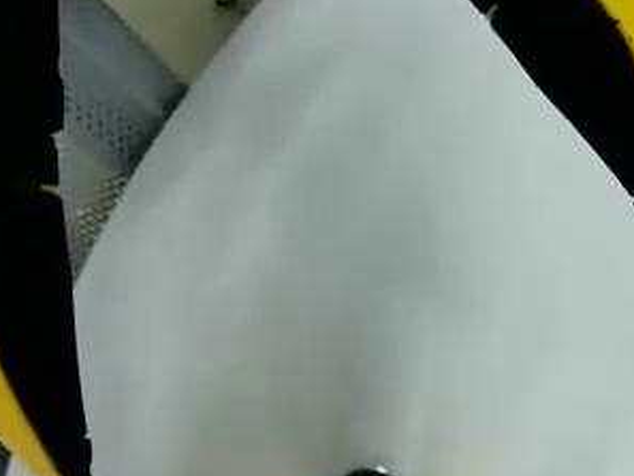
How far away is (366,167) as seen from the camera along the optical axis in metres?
0.142

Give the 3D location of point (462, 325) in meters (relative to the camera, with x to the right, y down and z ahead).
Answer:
(0.042, 0.025, 0.124)

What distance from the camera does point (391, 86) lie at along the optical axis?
151 millimetres

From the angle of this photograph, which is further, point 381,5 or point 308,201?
point 381,5

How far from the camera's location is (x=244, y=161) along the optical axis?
14.6 cm

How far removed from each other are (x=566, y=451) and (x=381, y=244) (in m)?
0.085

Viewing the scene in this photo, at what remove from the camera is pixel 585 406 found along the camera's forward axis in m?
0.113

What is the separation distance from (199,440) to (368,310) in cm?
6.3

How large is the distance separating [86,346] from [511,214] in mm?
143

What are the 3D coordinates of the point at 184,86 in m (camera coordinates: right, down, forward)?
(-0.050, -0.058, 0.161)

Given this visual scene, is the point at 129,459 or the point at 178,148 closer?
the point at 129,459

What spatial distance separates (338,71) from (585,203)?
0.318 feet

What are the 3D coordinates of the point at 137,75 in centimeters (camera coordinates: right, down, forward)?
(-6.4, -5.9, 14.6)

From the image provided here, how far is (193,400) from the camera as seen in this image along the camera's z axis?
12.3cm

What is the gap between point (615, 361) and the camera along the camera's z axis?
116 mm

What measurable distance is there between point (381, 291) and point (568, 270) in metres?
0.061

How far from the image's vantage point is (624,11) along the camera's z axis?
45 mm

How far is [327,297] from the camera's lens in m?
0.130

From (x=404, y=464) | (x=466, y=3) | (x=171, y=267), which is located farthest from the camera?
(x=466, y=3)

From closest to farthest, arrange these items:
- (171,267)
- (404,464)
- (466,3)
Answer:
(404,464), (171,267), (466,3)

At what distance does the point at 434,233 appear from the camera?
0.133m

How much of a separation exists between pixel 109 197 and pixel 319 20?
4.05 inches

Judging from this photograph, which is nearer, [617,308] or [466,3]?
[617,308]
